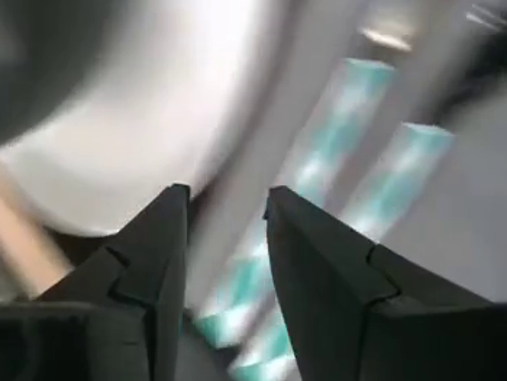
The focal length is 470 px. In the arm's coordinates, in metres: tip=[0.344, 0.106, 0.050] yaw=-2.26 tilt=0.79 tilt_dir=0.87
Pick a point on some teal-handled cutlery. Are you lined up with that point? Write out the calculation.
Teal-handled cutlery: pixel (339, 148)
Going straight down, the gripper lands at: (329, 160)
Gap right in the image ~ 0.003 m
Gap up in the image ~ 0.005 m
Image right, in the arm's axes = (cos(yaw), sin(yaw)) = (cos(-2.26), sin(-2.26)) = (-0.636, -0.772)
Image up, in the arm's axes = (-sin(yaw), cos(yaw)) = (0.772, -0.636)
Move = gap right * image right + gap up * image up = 0.003 * (-0.636, -0.772) + 0.005 * (0.772, -0.636) = (0.002, -0.005) m
New position = tip + move = (0.344, 0.106) + (0.002, -0.005) = (0.346, 0.101) m
Length of the move = sqrt(0.002**2 + (-0.005)**2) = 0.005 m
Lined up (within 0.02 m)? 0.005 < 0.02, so yes
